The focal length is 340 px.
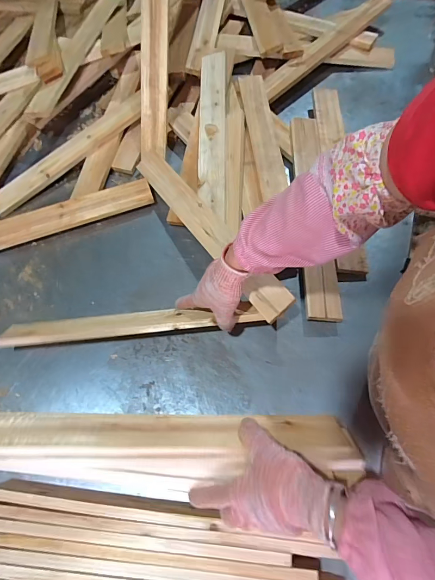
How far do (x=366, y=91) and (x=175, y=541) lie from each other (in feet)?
3.305

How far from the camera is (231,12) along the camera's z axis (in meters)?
0.979

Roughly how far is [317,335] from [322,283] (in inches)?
3.75

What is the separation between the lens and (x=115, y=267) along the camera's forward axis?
69.4cm

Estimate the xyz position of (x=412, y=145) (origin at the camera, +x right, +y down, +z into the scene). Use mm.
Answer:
(138, -103, 241)

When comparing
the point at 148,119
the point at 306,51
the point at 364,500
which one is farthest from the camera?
the point at 306,51

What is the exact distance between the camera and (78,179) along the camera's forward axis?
0.772 metres

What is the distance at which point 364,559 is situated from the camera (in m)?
0.327

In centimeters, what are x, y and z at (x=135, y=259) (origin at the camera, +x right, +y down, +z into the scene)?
(-17.0, -6.3, 70.2)

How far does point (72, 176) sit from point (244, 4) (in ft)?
2.369

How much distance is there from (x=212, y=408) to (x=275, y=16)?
97.4 centimetres

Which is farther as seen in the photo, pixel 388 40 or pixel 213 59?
pixel 388 40

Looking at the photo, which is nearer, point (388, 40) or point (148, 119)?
point (148, 119)

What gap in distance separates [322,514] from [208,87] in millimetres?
808

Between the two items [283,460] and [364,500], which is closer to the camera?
[364,500]

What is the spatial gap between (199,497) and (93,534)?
15.7 cm

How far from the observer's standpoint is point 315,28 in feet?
2.966

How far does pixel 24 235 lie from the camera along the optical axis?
70.2 cm

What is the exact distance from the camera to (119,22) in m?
0.934

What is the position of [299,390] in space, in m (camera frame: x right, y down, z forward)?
(0.140, 0.172, 0.584)

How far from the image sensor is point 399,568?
0.312 m

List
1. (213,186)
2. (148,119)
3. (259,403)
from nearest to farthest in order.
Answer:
1. (259,403)
2. (213,186)
3. (148,119)

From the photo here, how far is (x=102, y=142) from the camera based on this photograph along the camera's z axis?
0.790 meters
